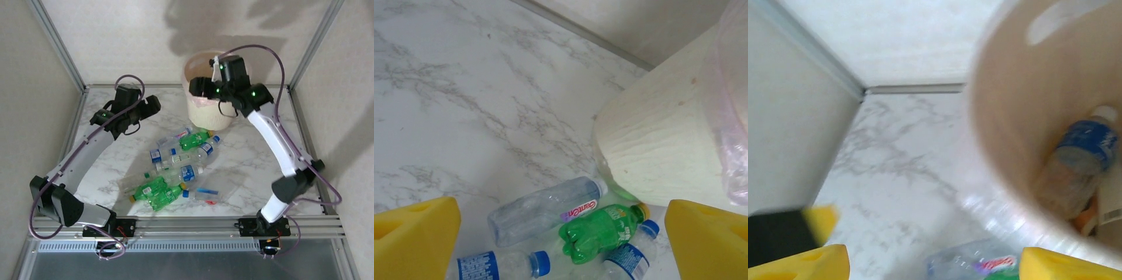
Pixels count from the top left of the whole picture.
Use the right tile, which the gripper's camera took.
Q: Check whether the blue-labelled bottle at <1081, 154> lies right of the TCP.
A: Yes.
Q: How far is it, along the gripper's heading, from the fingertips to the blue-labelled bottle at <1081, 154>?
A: 0.22 m.
